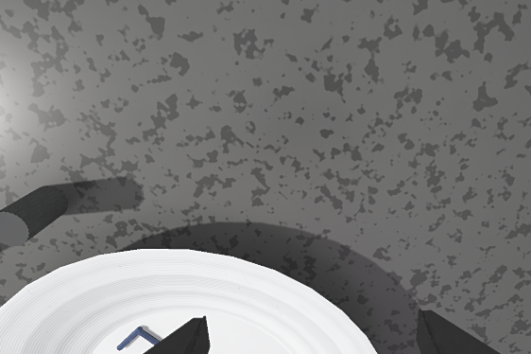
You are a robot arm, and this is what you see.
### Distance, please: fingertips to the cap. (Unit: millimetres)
143

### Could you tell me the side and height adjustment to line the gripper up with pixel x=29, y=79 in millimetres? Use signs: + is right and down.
-128, -62

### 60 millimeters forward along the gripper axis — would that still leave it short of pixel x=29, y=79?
Yes.

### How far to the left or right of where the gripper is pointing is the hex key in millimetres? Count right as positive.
-93

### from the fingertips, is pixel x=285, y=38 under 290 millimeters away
Yes.

